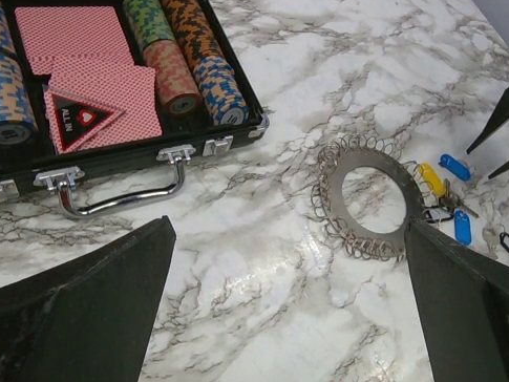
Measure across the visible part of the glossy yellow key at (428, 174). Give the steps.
True size: about 4.9 cm
Endpoints: (421, 163), (442, 196)
Apparent size = sqrt((442 - 421)^2 + (196 - 163)^2) = 39 px
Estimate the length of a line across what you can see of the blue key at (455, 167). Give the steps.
True size: about 4.6 cm
Endpoints: (441, 158), (469, 176)
Apparent size = sqrt((469 - 441)^2 + (176 - 158)^2) = 33 px
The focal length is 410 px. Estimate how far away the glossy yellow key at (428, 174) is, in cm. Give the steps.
Depth = focal length * true size / apparent size = 410 * 4.9 / 39 = 51.5 cm
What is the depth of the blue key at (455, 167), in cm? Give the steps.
Depth = focal length * true size / apparent size = 410 * 4.6 / 33 = 57.2 cm
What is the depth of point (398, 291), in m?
0.433
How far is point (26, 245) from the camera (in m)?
0.321
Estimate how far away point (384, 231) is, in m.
0.463
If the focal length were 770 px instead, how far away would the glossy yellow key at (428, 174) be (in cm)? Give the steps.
Depth = focal length * true size / apparent size = 770 * 4.9 / 39 = 96.7 cm
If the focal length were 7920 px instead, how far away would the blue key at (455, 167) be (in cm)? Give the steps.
Depth = focal length * true size / apparent size = 7920 * 4.6 / 33 = 1104.0 cm
